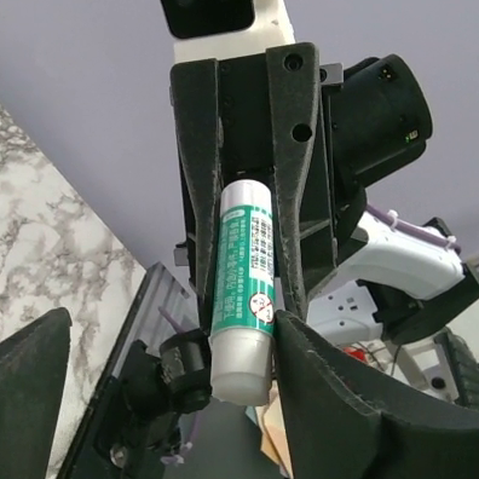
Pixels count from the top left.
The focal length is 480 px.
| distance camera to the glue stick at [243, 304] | 14cm. |
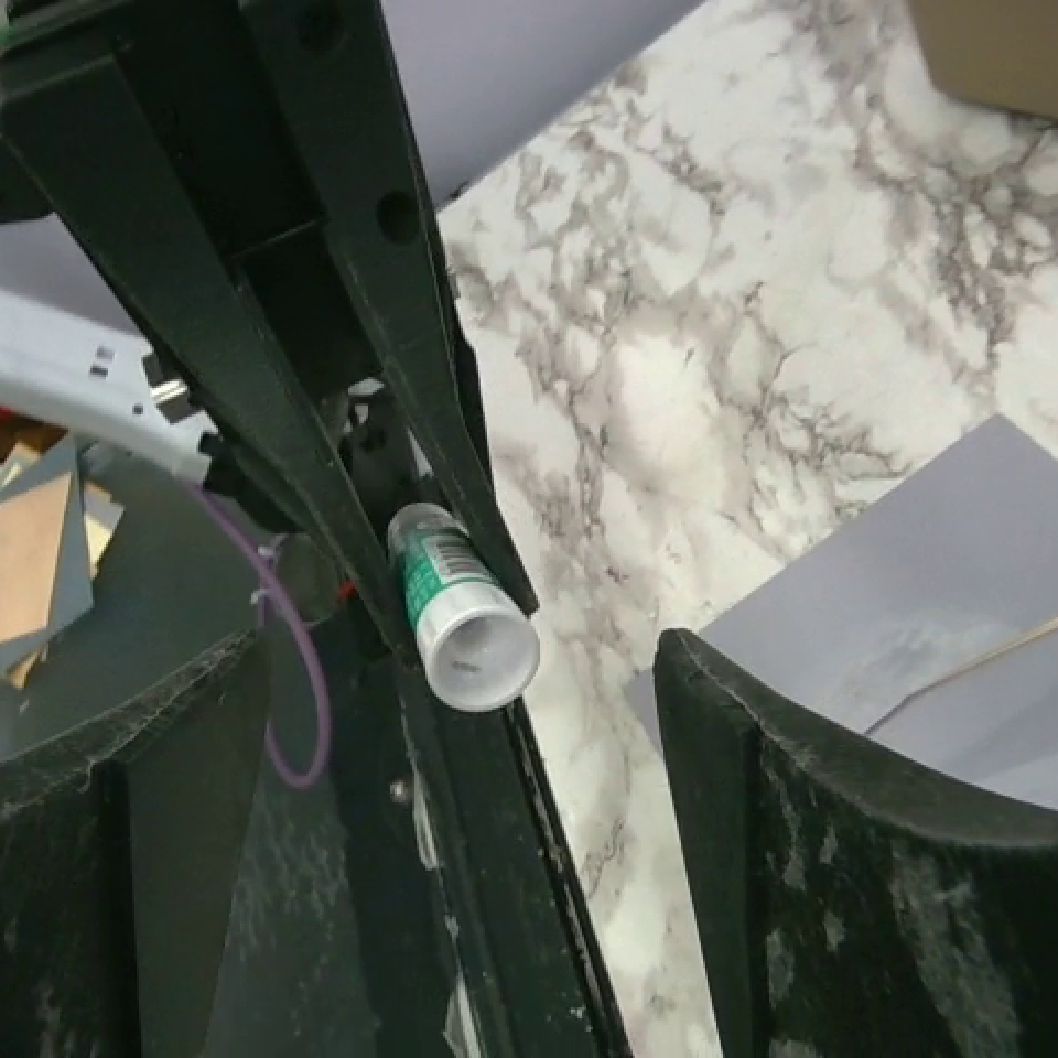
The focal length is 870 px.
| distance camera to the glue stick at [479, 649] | 15cm. |
